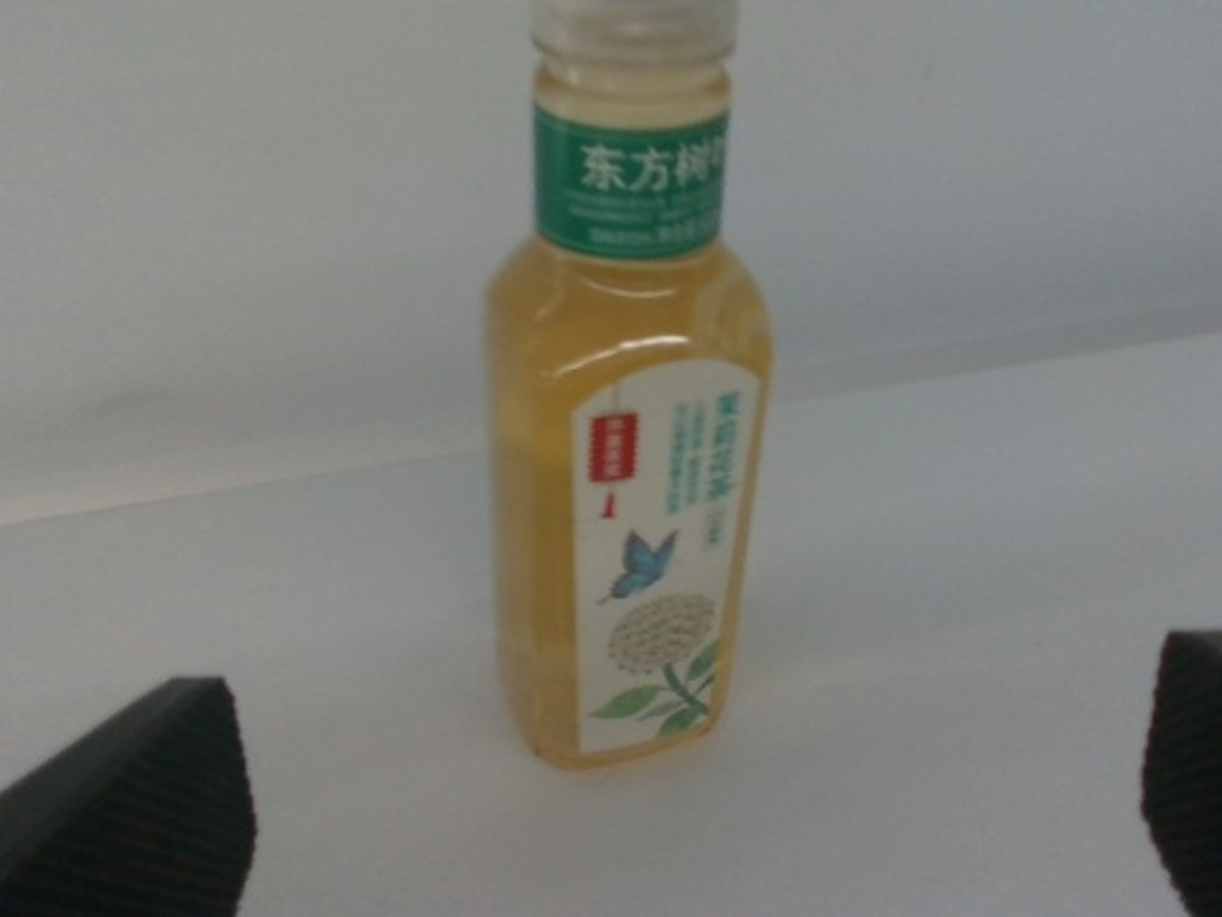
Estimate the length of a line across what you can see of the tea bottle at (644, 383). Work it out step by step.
Real size ≈ 6.3 cm
Edge pixels: (490, 383), (767, 383)
Size in the image = 767 − 490 = 277 px
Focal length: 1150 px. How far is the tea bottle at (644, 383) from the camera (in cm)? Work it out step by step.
Depth = focal length × real size ÷ size in the image = 1150 × 6.3 ÷ 277 = 26.2 cm
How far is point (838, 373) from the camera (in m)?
0.530
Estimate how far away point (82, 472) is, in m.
0.430
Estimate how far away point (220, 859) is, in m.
0.112
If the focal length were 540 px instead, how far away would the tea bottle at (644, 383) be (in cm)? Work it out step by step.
Depth = focal length × real size ÷ size in the image = 540 × 6.3 ÷ 277 = 12.3 cm
